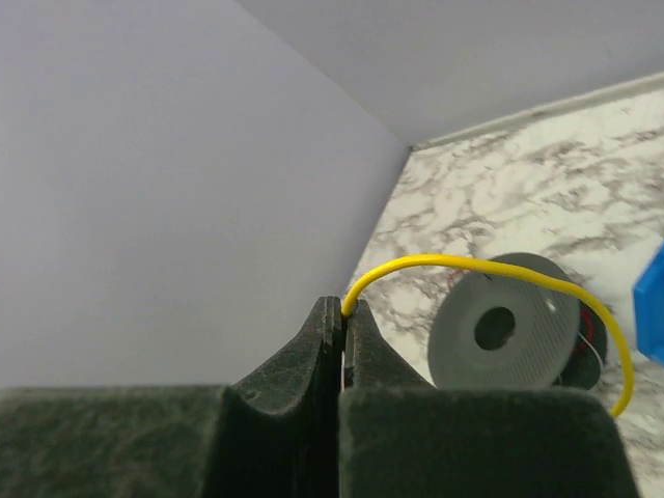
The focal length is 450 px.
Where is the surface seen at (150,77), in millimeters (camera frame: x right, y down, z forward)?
(-312, -297, 799)

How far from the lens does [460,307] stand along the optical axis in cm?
56.3

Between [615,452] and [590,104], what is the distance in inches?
30.24

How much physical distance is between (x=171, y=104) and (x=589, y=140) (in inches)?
27.18

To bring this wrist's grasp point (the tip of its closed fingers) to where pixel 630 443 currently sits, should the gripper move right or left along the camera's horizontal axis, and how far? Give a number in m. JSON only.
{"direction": "right", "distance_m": 0.272}

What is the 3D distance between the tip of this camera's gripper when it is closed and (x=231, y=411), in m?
0.113

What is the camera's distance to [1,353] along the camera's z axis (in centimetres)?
69.8

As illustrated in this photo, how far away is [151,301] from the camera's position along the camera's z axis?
802 millimetres

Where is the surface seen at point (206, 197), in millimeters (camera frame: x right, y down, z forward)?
(-228, -95, 846)

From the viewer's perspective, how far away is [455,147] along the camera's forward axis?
892mm

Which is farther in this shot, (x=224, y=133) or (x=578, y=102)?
(x=224, y=133)

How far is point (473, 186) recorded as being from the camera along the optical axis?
782 mm

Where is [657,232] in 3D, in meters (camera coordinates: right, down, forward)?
(0.363, -0.018, 0.473)

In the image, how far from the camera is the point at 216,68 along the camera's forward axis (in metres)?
0.855

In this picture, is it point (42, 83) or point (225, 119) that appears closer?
point (42, 83)

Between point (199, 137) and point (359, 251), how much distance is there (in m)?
0.405

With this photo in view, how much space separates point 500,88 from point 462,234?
26.6cm

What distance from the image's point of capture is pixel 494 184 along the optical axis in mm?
739

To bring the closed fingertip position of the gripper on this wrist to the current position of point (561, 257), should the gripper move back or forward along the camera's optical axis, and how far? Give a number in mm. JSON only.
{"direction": "forward", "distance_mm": 409}

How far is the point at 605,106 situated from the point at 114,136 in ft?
2.545

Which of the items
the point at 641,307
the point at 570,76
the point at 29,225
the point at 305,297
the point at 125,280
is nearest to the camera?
the point at 641,307

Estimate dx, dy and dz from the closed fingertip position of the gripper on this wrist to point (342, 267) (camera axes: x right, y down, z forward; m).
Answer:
(0.020, 0.020, 0.839)

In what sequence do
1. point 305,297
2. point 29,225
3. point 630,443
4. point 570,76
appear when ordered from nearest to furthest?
point 630,443
point 570,76
point 29,225
point 305,297

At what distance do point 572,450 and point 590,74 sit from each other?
2.523ft

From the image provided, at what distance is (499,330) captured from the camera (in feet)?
1.688

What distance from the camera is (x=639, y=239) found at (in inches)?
19.12

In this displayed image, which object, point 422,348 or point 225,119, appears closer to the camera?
point 422,348
